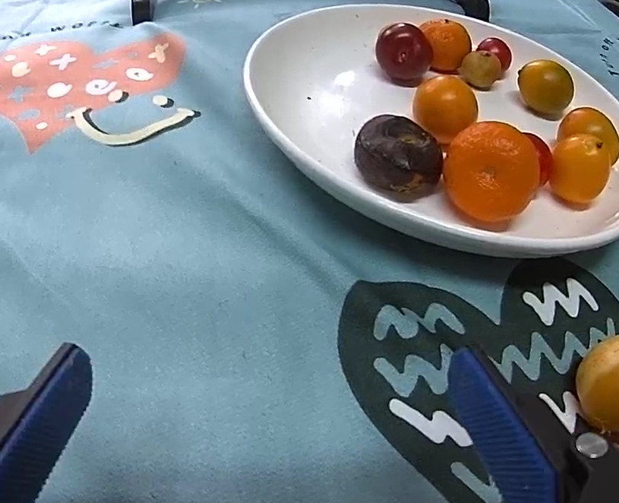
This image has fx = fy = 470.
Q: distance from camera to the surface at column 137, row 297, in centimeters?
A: 17.9
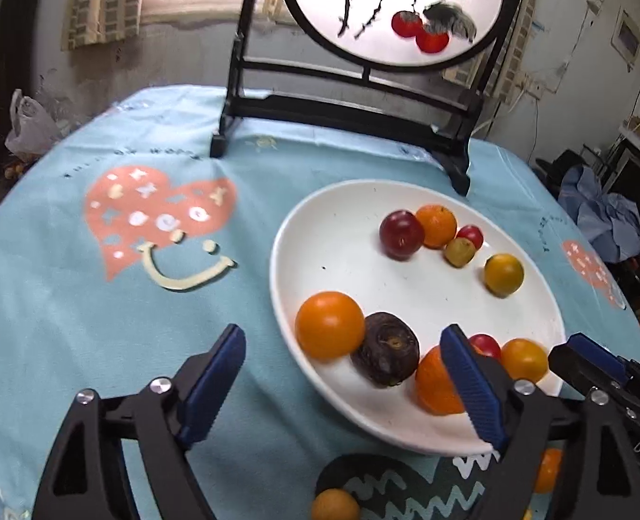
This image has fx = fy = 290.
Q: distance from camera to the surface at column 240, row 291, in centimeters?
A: 20.2
